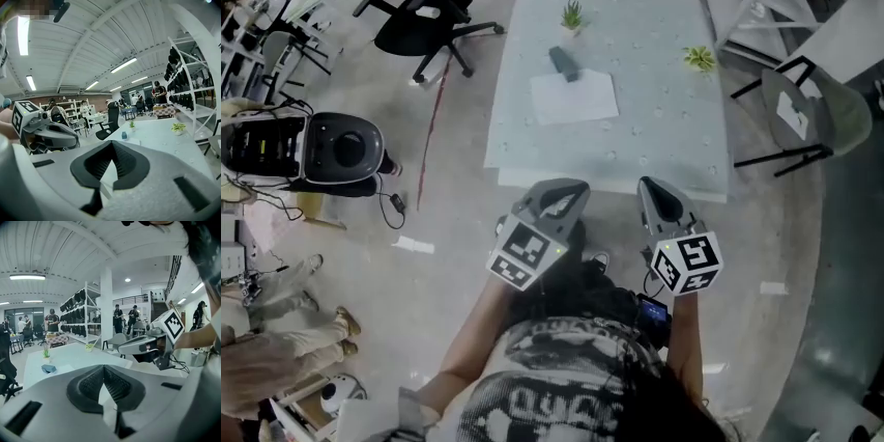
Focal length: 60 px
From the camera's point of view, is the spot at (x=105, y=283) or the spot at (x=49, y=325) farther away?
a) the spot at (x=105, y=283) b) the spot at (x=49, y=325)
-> b
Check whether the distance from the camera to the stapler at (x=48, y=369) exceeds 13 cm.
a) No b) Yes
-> b
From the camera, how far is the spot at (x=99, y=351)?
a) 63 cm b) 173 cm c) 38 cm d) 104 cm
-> a
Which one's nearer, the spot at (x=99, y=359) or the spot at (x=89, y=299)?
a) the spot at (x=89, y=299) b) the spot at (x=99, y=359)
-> b
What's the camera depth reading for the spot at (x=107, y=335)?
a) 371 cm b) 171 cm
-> b
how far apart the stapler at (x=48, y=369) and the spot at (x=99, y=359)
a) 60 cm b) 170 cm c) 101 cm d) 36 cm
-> d
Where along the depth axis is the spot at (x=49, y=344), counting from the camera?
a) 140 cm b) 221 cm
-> a
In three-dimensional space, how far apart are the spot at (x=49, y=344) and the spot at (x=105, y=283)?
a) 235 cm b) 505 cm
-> a
